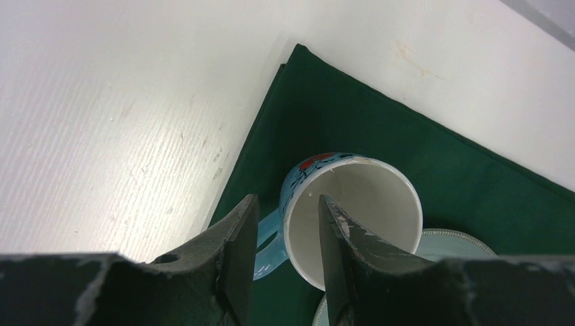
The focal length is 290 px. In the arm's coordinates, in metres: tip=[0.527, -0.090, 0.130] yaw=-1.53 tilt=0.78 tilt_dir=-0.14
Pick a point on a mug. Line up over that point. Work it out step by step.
Mug: at (372, 190)
Where the gripper would land: (268, 171)
Offset right in the picture ≈ 0.066 m
Offset up in the picture ≈ -0.007 m
Picture right, in the arm's axes = (cos(yaw), sin(yaw)) = (cos(-1.53), sin(-1.53)) = (0.041, -0.999)
Picture up, in the arm's axes = (-sin(yaw), cos(yaw)) = (0.999, 0.041)
Move = offset right × picture right + offset up × picture up = 0.066 × (0.041, -0.999) + (-0.007) × (0.999, 0.041) = (-0.004, -0.066) m
Goal = tip + move = (0.527, -0.090) + (-0.004, -0.066) = (0.523, -0.156) m
Distance to move = √((-0.004)² + (-0.066)²) = 0.066 m
Lined up already (within 0.02 m)? 0.066 ≥ 0.02, so no
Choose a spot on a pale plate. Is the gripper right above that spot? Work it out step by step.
Pale plate: at (444, 242)
Where the gripper would land: (268, 171)
Offset right in the picture ≈ 0.166 m
Offset up in the picture ≈ -0.073 m
Picture right, in the arm's axes = (cos(yaw), sin(yaw)) = (cos(-1.53), sin(-1.53)) = (0.041, -0.999)
Picture up, in the arm's axes = (-sin(yaw), cos(yaw)) = (0.999, 0.041)
Move = offset right × picture right + offset up × picture up = 0.166 × (0.041, -0.999) + (-0.073) × (0.999, 0.041) = (-0.066, -0.169) m
Goal = tip + move = (0.527, -0.090) + (-0.066, -0.169) = (0.461, -0.259) m
Distance to move = √((-0.066)² + (-0.169)²) = 0.181 m
Lined up (within 0.02 m)? 0.181 ≥ 0.02, so no
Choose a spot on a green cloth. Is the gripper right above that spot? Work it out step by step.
Green cloth: at (487, 200)
Where the gripper would land: (268, 171)
Offset right in the picture ≈ 0.224 m
Offset up in the picture ≈ -0.037 m
Picture right, in the arm's axes = (cos(yaw), sin(yaw)) = (cos(-1.53), sin(-1.53)) = (0.041, -0.999)
Picture up, in the arm's axes = (-sin(yaw), cos(yaw)) = (0.999, 0.041)
Move = offset right × picture right + offset up × picture up = 0.224 × (0.041, -0.999) + (-0.037) × (0.999, 0.041) = (-0.028, -0.225) m
Goal = tip + move = (0.527, -0.090) + (-0.028, -0.225) = (0.499, -0.315) m
Distance to move = √((-0.028)² + (-0.225)²) = 0.227 m
Lined up (within 0.02 m)? 0.227 ≥ 0.02, so no
